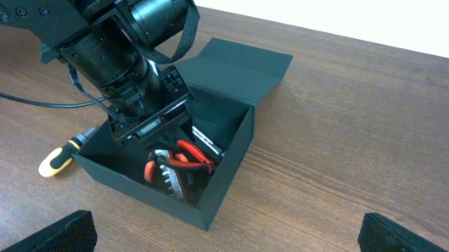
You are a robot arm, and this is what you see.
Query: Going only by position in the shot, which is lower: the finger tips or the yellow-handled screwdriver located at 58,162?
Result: The finger tips
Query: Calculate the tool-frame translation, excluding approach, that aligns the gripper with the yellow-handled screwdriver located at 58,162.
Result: Left: 27.2 cm / down: 16.4 cm
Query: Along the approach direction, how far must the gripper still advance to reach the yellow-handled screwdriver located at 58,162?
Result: Roughly 30.0 cm
